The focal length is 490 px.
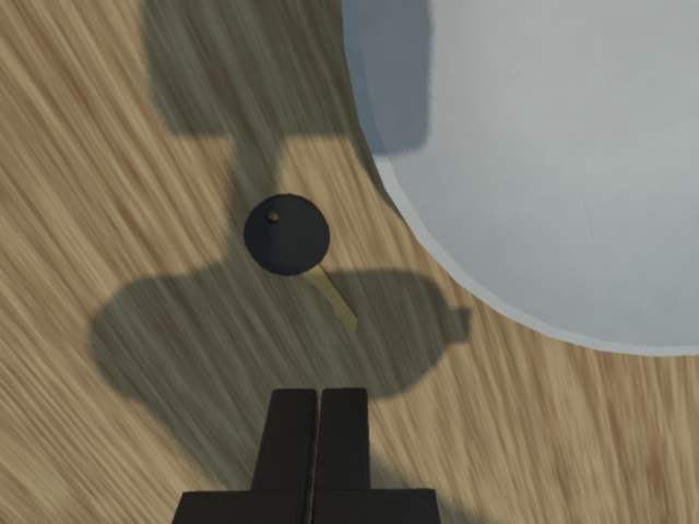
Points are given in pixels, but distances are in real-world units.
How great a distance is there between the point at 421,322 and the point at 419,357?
0.051 ft

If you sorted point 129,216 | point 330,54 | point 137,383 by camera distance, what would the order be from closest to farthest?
1. point 330,54
2. point 129,216
3. point 137,383

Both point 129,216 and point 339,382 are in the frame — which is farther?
point 339,382

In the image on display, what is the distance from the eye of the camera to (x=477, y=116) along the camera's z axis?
0.422 feet

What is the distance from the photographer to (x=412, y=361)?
181 millimetres

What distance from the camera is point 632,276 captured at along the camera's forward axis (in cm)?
13.4

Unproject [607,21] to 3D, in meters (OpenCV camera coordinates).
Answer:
(0.067, -0.062, 0.126)

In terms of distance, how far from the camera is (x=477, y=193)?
126mm

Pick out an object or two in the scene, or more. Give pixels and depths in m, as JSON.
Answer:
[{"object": "key", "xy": [295, 246], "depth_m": 0.155}]

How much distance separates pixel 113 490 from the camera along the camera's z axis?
0.211 meters

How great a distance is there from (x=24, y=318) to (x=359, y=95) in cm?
14.9

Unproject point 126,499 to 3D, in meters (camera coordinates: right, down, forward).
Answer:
(-0.098, 0.105, 0.214)

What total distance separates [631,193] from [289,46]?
0.106m

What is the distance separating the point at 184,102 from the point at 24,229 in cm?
6.9

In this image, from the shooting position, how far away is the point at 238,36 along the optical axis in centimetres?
13.1

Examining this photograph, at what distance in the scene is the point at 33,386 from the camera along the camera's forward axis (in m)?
0.185

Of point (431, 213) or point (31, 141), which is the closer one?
point (431, 213)

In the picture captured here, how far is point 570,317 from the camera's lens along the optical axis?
12.4 cm
